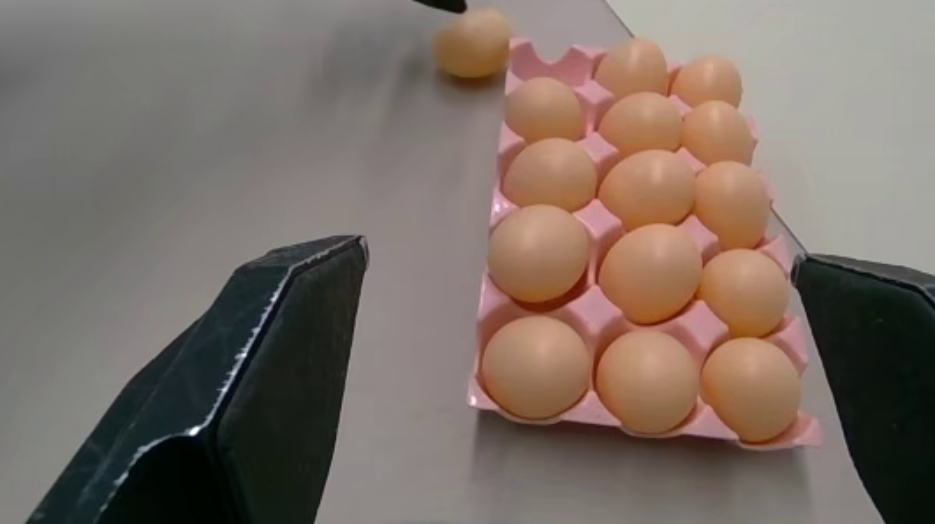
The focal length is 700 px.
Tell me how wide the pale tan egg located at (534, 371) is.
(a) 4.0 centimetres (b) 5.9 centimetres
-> (a)
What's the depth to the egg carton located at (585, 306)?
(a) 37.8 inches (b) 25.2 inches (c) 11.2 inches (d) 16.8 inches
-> (c)
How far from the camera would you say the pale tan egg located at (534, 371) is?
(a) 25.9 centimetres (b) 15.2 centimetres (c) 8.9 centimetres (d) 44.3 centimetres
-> (a)
